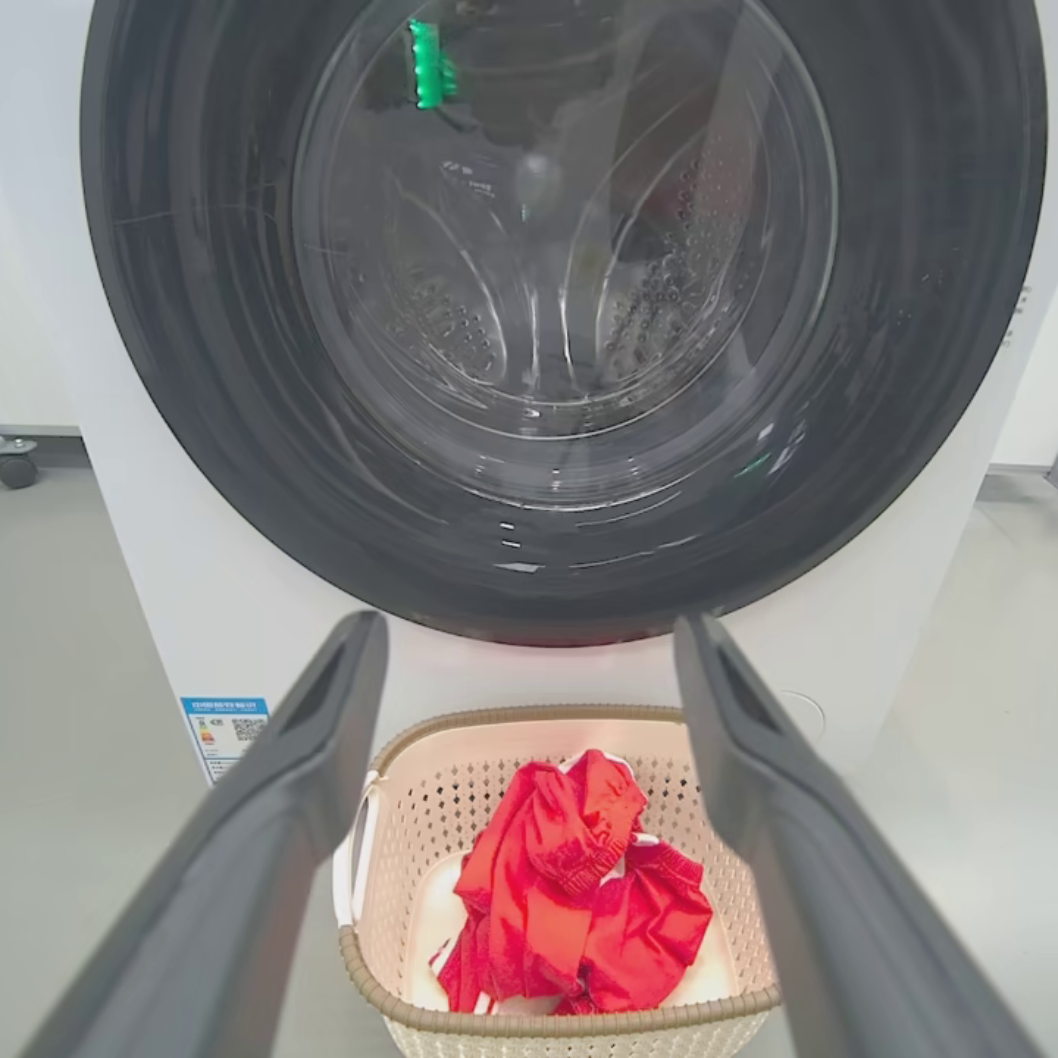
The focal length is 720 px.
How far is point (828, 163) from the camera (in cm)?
37.0
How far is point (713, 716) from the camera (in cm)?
8.5
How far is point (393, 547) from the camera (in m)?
0.432
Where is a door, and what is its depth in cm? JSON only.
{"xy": [562, 294], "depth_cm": 42.8}
